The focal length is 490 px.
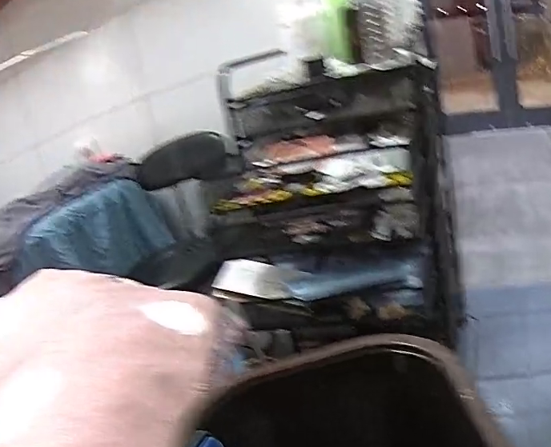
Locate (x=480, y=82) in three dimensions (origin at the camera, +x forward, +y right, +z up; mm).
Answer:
(3878, 1681, 1266)

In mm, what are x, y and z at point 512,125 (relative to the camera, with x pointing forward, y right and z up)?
(3873, 1991, 906)

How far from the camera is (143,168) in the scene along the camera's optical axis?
143.9 cm

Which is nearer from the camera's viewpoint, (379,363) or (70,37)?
(379,363)

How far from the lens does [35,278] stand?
54.4 centimetres

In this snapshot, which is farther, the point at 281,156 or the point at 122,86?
the point at 122,86

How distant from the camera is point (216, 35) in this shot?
1333 millimetres

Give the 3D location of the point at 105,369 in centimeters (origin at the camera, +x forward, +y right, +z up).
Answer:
(35.0, -13.5, -10.3)

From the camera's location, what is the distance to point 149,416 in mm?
330

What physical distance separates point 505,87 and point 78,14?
3.536 meters

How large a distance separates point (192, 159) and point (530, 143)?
9.821 ft

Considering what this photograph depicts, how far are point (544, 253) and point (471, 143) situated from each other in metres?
2.143

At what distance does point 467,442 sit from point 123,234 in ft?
3.847

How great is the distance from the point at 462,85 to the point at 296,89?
3.616 meters

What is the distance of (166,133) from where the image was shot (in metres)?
1.503

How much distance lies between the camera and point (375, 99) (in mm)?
782

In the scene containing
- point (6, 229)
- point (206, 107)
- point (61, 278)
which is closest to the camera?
point (61, 278)

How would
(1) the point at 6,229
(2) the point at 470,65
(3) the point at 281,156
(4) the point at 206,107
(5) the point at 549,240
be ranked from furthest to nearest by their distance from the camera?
(2) the point at 470,65
(5) the point at 549,240
(4) the point at 206,107
(1) the point at 6,229
(3) the point at 281,156

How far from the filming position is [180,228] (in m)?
1.504

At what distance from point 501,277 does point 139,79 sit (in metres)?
1.461

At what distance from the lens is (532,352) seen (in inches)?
46.22

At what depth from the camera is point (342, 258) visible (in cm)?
90.0

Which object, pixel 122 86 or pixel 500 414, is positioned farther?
pixel 122 86
